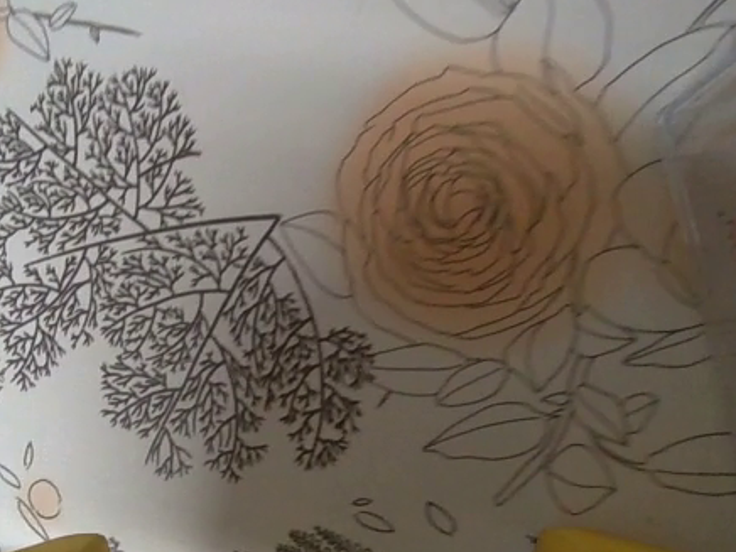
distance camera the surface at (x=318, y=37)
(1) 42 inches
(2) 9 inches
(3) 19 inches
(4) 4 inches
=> 4
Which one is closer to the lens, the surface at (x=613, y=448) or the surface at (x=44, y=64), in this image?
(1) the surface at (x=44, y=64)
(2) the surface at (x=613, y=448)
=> 2
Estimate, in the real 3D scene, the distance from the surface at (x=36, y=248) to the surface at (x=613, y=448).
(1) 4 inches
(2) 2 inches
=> 1
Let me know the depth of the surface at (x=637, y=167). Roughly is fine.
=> 4 inches
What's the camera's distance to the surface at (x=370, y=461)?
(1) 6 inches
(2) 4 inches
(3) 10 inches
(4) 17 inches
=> 2
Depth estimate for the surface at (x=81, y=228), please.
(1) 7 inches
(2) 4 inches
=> 2
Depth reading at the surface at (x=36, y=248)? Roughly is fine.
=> 5 inches
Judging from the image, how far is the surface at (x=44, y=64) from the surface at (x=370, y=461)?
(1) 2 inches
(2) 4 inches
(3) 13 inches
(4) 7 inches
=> 2
